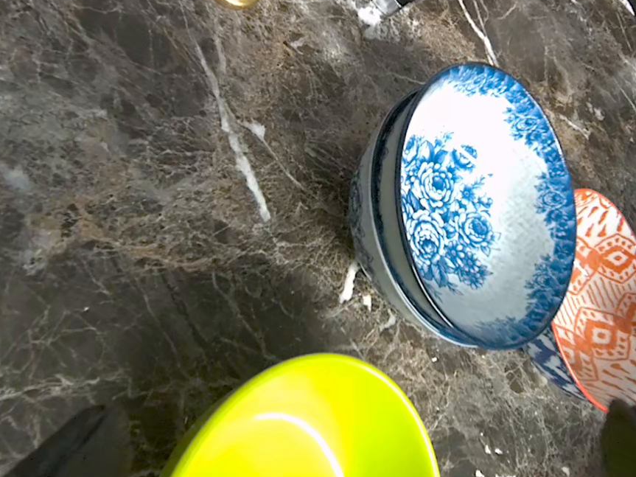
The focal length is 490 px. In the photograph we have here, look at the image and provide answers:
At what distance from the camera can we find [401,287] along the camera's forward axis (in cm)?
20.3

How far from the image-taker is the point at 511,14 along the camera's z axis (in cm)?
37.5

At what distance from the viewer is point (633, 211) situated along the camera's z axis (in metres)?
0.430

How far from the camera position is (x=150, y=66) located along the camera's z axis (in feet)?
0.714

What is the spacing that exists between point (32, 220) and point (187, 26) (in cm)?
10.3

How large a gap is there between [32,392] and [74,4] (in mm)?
139

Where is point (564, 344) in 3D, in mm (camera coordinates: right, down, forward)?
(154, 60, 309)

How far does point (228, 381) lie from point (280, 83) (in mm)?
133

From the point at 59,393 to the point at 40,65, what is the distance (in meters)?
0.113

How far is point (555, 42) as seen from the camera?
1.332ft

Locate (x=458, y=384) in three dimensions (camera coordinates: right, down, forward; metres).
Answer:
(0.080, 0.074, 0.289)

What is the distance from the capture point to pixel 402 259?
194 millimetres

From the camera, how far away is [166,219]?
0.215 metres

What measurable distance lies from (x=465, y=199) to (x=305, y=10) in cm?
13.3

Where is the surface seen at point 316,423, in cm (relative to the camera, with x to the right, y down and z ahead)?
(0.1, 6.9, 22.0)

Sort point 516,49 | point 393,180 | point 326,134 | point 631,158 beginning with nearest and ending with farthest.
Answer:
point 393,180 < point 326,134 < point 516,49 < point 631,158

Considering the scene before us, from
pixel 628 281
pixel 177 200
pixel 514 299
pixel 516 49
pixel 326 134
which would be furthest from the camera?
pixel 516 49

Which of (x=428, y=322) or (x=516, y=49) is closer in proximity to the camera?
(x=428, y=322)

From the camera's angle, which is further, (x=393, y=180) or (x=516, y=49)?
(x=516, y=49)

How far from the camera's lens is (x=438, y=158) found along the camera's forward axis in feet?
0.845

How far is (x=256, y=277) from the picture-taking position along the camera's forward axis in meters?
0.233

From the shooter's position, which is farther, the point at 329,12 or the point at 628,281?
the point at 628,281

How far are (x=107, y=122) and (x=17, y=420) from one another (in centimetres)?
10.2
